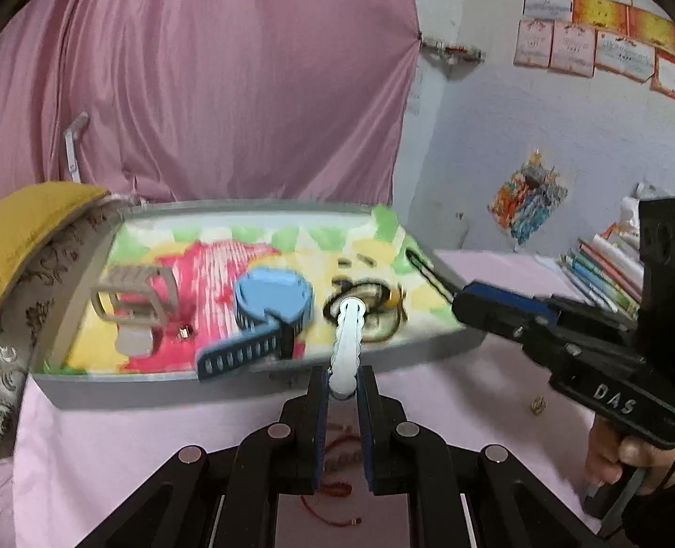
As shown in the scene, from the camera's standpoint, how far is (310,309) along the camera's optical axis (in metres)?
0.192

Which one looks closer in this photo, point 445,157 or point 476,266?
point 476,266

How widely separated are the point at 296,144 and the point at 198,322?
1.188 m

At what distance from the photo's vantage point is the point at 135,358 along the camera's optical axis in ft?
0.496

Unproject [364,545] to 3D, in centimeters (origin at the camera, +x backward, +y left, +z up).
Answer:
(-9.3, -1.3, -13.0)

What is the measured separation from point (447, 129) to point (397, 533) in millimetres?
1595

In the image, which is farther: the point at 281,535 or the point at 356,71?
the point at 356,71

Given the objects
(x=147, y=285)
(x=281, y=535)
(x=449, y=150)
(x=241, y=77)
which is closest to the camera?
(x=281, y=535)

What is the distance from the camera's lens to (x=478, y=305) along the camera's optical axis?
0.135 m

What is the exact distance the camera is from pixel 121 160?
93.5cm

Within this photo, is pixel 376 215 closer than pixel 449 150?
Yes

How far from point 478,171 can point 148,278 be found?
1351 millimetres

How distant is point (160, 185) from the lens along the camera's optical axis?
3.552 ft

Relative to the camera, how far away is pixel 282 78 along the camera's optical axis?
1.019 m

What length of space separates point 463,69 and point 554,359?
1609mm

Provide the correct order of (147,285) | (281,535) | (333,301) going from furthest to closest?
(333,301), (147,285), (281,535)

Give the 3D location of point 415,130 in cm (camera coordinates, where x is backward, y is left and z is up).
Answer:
(-136.0, -40.1, 76.4)

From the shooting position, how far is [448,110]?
127.6 cm

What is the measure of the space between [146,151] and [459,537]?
1401 millimetres

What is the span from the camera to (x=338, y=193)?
4.596 ft

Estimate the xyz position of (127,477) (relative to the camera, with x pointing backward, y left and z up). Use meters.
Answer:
(-0.092, 0.111, -0.102)

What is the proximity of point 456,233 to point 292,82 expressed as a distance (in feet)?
3.371

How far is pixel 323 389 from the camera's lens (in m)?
0.094
